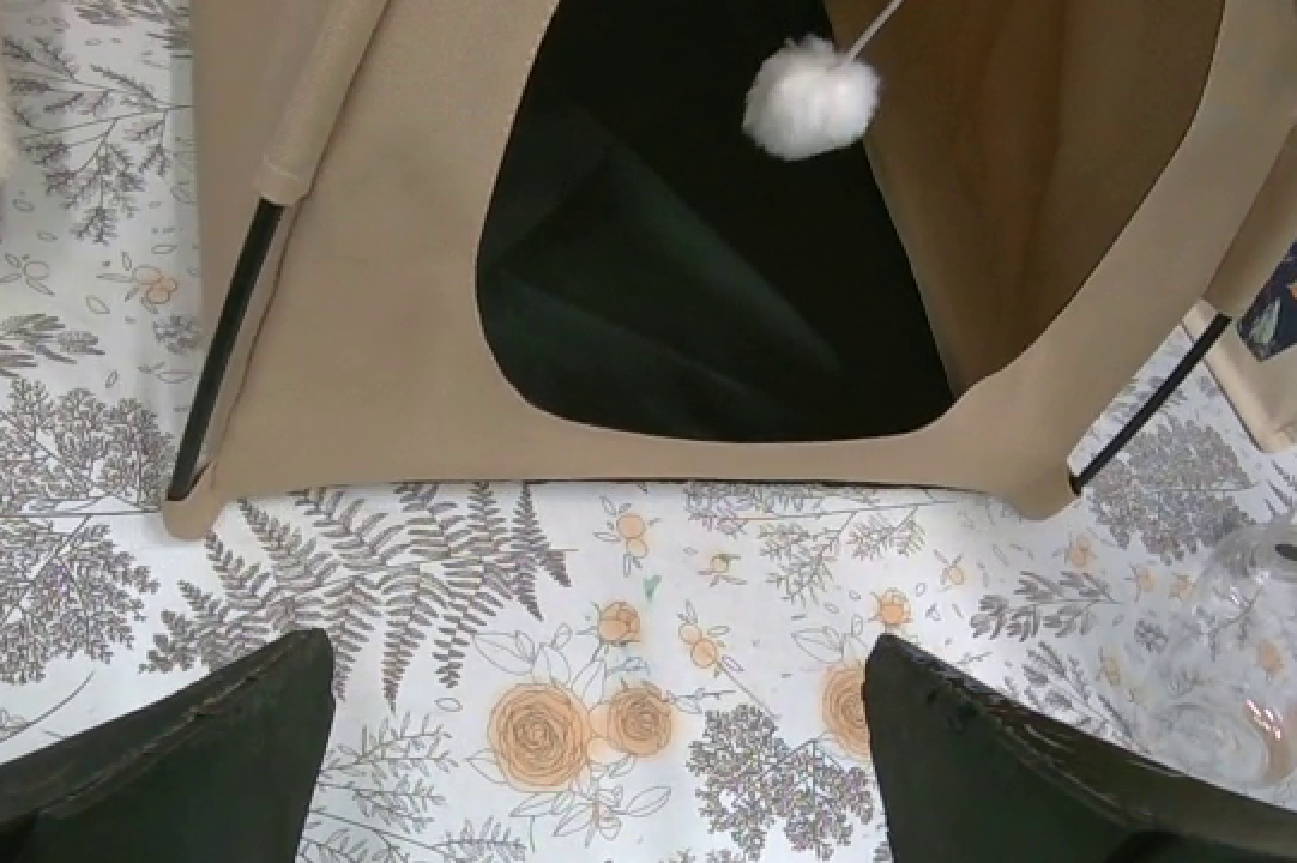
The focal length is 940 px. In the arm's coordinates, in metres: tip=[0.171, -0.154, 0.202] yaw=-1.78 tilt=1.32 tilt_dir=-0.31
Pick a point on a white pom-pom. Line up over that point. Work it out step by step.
White pom-pom: at (811, 101)
Spot straight below the gripper: (382, 820)
Error right in the image ≈ 0.096 m
Error up in the image ≈ 0.224 m
Image right, in the arm's axes = (cos(yaw), sin(yaw)) = (cos(-1.78), sin(-1.78)) = (-0.208, -0.978)
Image up, in the arm's axes = (-sin(yaw), cos(yaw)) = (0.978, -0.208)
Move = error right · image right + error up · image up = 0.096 · (-0.208, -0.978) + 0.224 · (0.978, -0.208) = (0.199, -0.140) m
Target = tip + move = (0.171, -0.154) + (0.199, -0.140) = (0.370, -0.294) m
Distance to move = √(0.199² + (-0.140)²) = 0.243 m
Already lined up (within 0.02 m)? 0.243 ≥ 0.02, so no
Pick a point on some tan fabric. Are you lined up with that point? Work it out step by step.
Tan fabric: at (1077, 137)
Spot straight below the gripper: (382, 820)
Error right in the image ≈ 0.231 m
Error up in the image ≈ 0.268 m
Image right, in the arm's axes = (cos(yaw), sin(yaw)) = (cos(-1.78), sin(-1.78)) = (-0.208, -0.978)
Image up, in the arm's axes = (-sin(yaw), cos(yaw)) = (0.978, -0.208)
Move = error right · image right + error up · image up = 0.231 · (-0.208, -0.978) + 0.268 · (0.978, -0.208) = (0.214, -0.282) m
Target = tip + move = (0.171, -0.154) + (0.214, -0.282) = (0.385, -0.436) m
Distance to move = √(0.214² + (-0.282)²) = 0.354 m
Lined up (within 0.02 m)? 0.354 ≥ 0.02, so no
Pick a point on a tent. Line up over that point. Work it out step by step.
Tent: at (509, 250)
Spot straight below the gripper: (382, 820)
Error right in the image ≈ 0.028 m
Error up in the image ≈ 0.249 m
Image right, in the arm's axes = (cos(yaw), sin(yaw)) = (cos(-1.78), sin(-1.78)) = (-0.208, -0.978)
Image up, in the arm's axes = (-sin(yaw), cos(yaw)) = (0.978, -0.208)
Move = error right · image right + error up · image up = 0.028 · (-0.208, -0.978) + 0.249 · (0.978, -0.208) = (0.238, -0.079) m
Target = tip + move = (0.171, -0.154) + (0.238, -0.079) = (0.409, -0.233) m
Distance to move = √(0.238² + (-0.079)²) = 0.251 m
Already lined up (within 0.02 m)? 0.251 ≥ 0.02, so no
